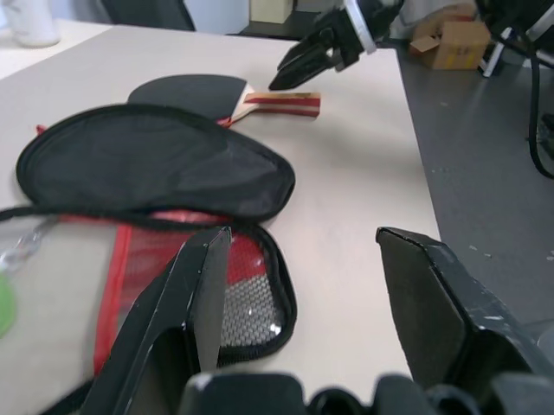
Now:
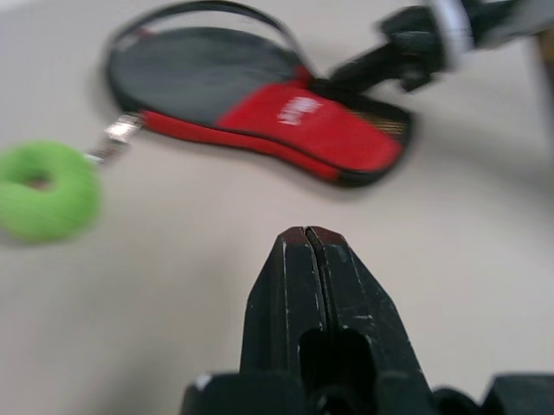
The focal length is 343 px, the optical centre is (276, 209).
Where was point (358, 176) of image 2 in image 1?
[244, 223]
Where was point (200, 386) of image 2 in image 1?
on the gripper
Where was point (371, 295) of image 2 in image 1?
on the gripper
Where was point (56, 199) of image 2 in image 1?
out of view
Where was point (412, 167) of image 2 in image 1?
[295, 203]
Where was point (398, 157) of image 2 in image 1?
[279, 199]
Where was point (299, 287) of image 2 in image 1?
on the gripper
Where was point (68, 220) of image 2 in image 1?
out of view
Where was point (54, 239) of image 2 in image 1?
out of view
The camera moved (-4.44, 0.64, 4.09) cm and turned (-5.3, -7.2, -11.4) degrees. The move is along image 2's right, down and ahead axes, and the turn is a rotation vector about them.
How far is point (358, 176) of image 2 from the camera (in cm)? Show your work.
Same point in image 1: (244, 223)
Lens distortion: small
Without the rotation = (244, 223) rotated by (5.3, 7.2, 11.4) degrees = (288, 189)
Shift in x = 288 − 358 = -70 px
Pixels from centre = 288 − 276 = 12 px
Depth = (focal length × move right − pixels from centre × move ahead) / shift = (343 × (-4.44) − 12 × 4.09) / (-70) = (-1522.92 − 49.08) / (-70) = -1572 / (-70) = 22.5 cm
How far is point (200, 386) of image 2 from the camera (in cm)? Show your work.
Same point in image 1: it moves with the camera, so can't triangulate
Depth by eye ≈ 4.9 cm
